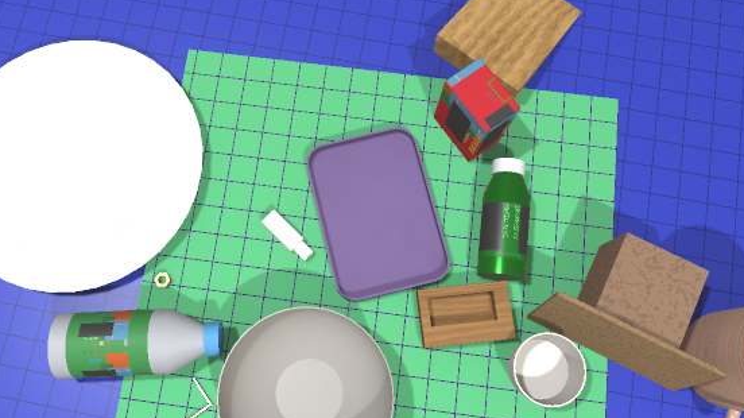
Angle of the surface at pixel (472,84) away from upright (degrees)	90
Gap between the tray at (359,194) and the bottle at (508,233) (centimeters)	2.5
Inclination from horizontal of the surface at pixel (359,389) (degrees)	38
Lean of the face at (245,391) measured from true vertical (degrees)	45
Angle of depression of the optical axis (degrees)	78
